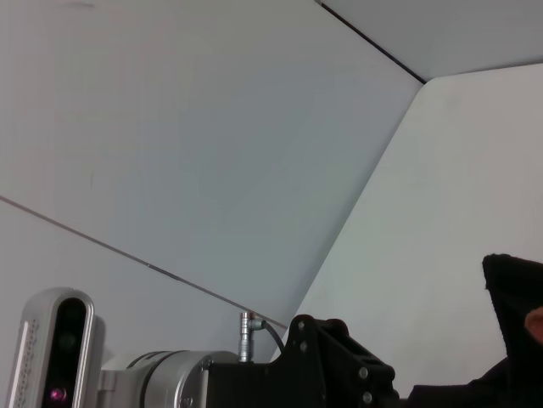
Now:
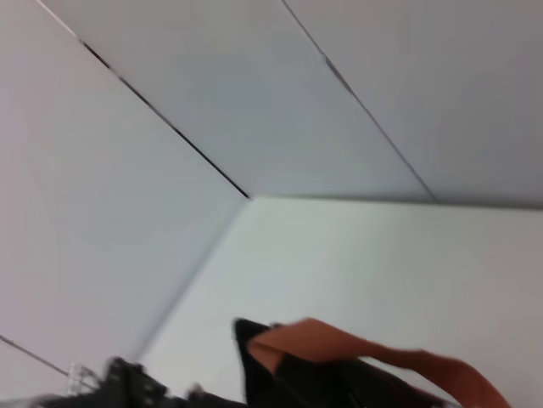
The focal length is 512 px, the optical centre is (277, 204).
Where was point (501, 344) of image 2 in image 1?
out of view
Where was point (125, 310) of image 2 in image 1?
[304, 236]
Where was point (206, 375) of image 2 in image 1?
[412, 314]
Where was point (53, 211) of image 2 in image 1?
[212, 132]
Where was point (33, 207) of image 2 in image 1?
[192, 131]
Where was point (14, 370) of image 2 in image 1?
[200, 304]
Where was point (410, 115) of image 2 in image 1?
out of view
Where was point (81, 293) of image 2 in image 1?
[254, 220]
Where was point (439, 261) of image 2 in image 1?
out of view
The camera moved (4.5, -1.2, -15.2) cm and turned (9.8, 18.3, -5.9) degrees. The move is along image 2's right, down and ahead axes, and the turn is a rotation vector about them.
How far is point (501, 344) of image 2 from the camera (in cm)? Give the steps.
Match in image 1: out of view, so can't triangulate
Depth by eye ≈ 44.6 cm
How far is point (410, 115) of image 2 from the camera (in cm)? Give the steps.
Match in image 1: out of view, so can't triangulate
Depth by eye ≈ 50.5 cm
